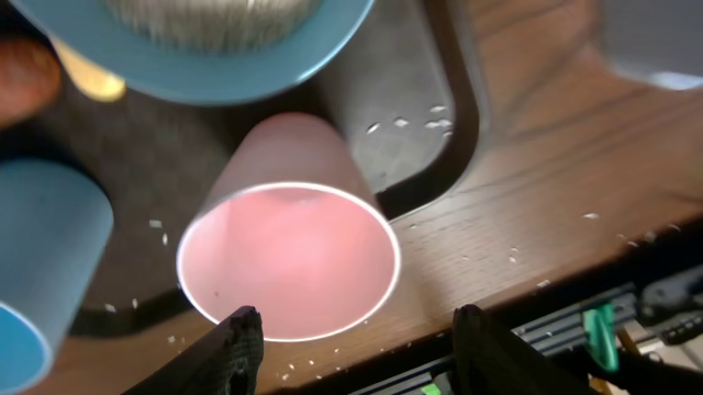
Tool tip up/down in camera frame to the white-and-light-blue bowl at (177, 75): up
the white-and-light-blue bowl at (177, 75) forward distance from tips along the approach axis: 2.4 inches
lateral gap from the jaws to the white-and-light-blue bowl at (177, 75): left by 2.4 inches
